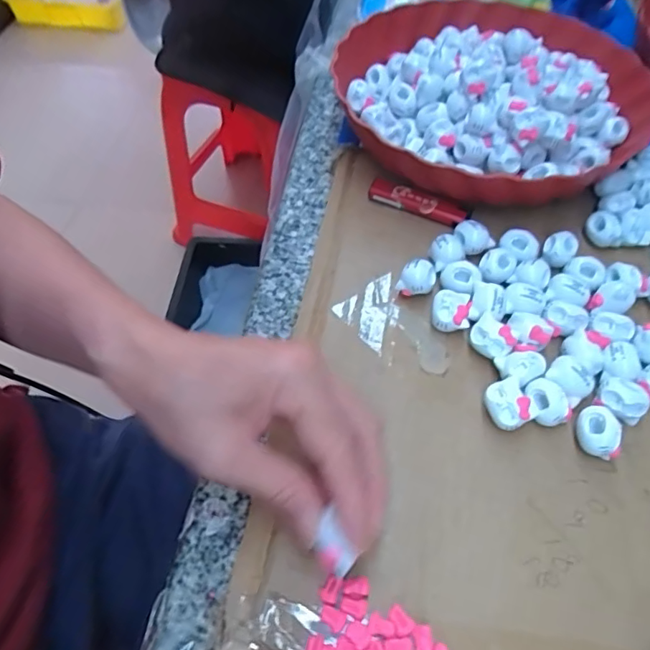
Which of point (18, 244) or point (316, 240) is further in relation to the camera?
point (316, 240)

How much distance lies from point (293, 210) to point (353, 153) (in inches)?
2.90

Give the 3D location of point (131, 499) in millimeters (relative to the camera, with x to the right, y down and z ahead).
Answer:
(-138, 125, 385)

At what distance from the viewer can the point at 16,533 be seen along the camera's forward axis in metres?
0.338

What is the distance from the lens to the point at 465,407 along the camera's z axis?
11.29 inches

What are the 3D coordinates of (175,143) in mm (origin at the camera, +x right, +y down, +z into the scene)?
(-300, -370, 1074)

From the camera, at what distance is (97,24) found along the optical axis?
5.785 ft

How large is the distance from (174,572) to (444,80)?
0.364 metres

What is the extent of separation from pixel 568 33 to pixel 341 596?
0.450m

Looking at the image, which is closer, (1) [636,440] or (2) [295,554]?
(2) [295,554]

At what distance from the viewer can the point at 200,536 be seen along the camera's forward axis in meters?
0.261

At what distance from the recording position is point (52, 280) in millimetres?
283

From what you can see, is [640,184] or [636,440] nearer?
[636,440]

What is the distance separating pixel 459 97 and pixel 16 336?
1.074 feet

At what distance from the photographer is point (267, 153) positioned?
3.289 ft

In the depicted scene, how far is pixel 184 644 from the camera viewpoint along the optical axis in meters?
0.233

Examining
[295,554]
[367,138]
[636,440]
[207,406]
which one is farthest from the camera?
[367,138]

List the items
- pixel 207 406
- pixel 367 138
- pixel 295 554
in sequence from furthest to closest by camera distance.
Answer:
pixel 367 138 → pixel 295 554 → pixel 207 406

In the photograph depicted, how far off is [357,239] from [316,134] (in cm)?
13.0

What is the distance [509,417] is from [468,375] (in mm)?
39

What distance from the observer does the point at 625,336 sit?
29.7cm

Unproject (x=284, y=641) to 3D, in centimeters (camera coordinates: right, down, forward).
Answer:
(-1.7, 13.7, 22.7)

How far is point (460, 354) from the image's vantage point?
30.8cm
